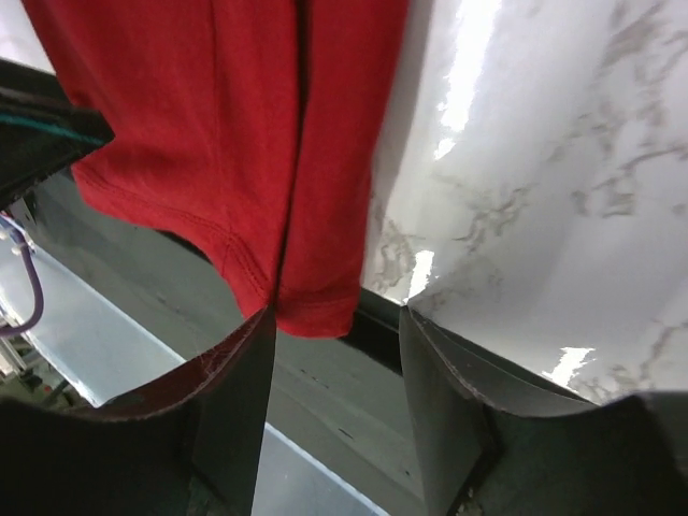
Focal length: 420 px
I'd like the distance from the camera to the spot at pixel <665, 23>. I need it in cm. Answer in JSON.
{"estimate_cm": 7.2}
Pick the nearer of the spot at pixel <346, 483> and the spot at pixel <553, 218>. Answer in JSON.
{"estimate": "spot at pixel <553, 218>"}
How far off is the spot at pixel <285, 238> from whoever took this picture, in cm? Answer in JSON.
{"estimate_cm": 14.8}
Does the camera see the spot at pixel <269, 413> at a greater distance than the spot at pixel <473, 87>? Answer in JSON.
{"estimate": true}
From where this photo was taken, how far away is the spot at pixel <332, 68>, in cm? Answer in JSON.
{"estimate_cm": 10.6}
how far the spot at pixel <269, 413> from the spot at pixel <346, 483>
I need it in cm. Answer in JSON.
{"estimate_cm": 6.2}
